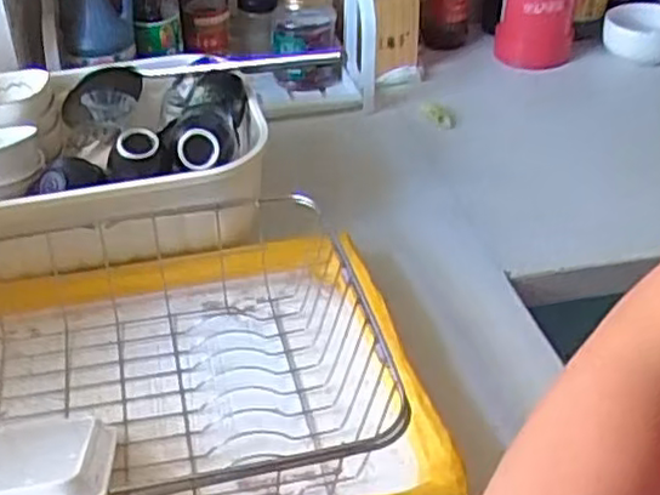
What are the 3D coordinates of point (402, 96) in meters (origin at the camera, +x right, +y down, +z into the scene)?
(0.095, -0.204, 1.074)

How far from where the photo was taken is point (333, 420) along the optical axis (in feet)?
2.02

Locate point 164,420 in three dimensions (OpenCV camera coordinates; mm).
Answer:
(-130, 135, 614)

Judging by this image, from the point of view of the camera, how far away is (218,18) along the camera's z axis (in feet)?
3.53

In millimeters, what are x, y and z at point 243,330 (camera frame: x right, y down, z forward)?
(-76, 72, 689)

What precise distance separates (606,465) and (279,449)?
0.30 m

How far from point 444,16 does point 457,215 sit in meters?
0.42

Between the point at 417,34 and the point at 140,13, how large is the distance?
394mm

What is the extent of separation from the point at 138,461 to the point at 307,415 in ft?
0.43

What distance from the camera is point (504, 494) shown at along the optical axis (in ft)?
1.14

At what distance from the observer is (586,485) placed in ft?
1.10

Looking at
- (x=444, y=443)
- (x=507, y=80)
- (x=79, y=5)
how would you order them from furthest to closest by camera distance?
(x=507, y=80) > (x=79, y=5) > (x=444, y=443)

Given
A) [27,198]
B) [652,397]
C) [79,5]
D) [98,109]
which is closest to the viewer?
[652,397]

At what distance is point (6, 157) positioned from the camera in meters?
0.68

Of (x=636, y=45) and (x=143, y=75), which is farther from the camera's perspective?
(x=636, y=45)

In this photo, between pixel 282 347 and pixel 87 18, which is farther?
pixel 87 18

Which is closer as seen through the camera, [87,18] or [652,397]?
[652,397]

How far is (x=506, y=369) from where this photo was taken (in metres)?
0.69

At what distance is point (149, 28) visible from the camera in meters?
0.98

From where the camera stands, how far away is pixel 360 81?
1094 millimetres

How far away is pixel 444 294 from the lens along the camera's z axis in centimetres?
75.7

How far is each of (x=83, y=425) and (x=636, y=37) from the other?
0.91 meters

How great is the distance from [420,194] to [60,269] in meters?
0.40
